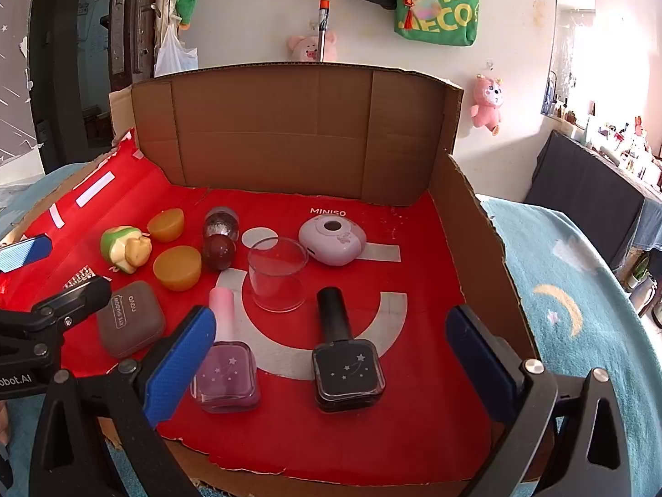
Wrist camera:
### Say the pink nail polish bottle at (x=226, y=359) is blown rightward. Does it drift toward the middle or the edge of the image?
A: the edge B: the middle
B

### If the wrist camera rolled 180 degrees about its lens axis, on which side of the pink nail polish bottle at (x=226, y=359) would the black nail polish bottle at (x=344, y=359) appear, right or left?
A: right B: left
B

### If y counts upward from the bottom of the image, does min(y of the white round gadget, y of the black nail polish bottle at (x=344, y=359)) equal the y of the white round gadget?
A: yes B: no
B

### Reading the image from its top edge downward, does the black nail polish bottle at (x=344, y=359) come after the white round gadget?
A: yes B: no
A

